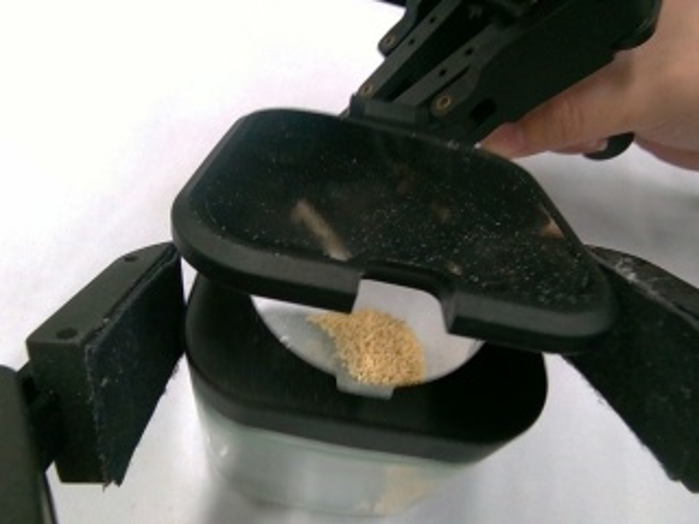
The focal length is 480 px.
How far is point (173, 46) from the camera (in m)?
0.278
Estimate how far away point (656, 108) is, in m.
0.156
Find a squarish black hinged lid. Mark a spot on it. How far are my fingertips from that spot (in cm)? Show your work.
Where the fingertips would meet: at (367, 270), depth ≈ 11.2 cm
Squarish black hinged lid: at (324, 201), depth ≈ 7.9 cm
Forward = object depth − fingertip depth = 7.9 − 11.2 = -3.3 cm
Right of the fingertips ≈ -1.0 cm
Down from the fingertips ≈ -1.2 cm
Distance = √(forward² + right² + down²) = √((-3.3)² + (-1.0)² + (-1.2)²) = 3.7 cm
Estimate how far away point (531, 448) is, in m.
0.174
